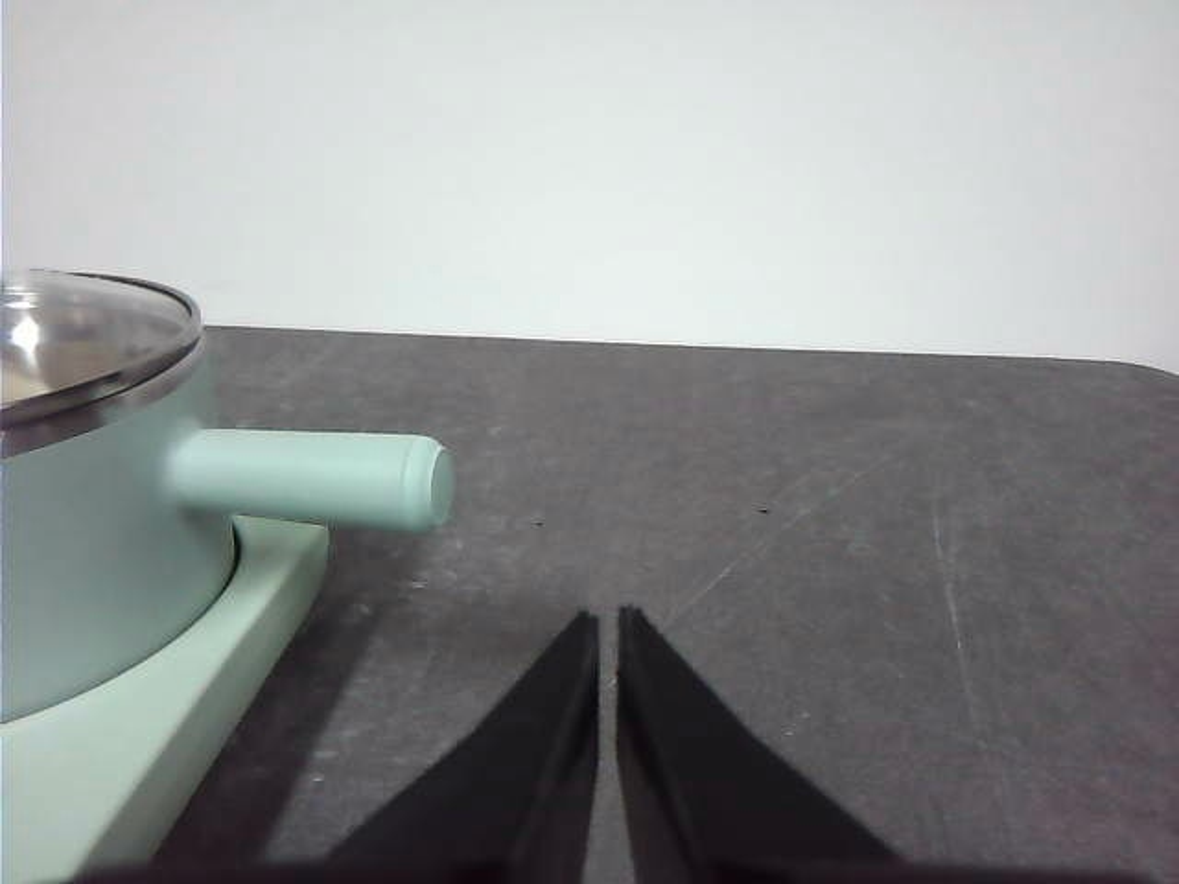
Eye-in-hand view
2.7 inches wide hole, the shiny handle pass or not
yes

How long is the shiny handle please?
around 3.4 inches

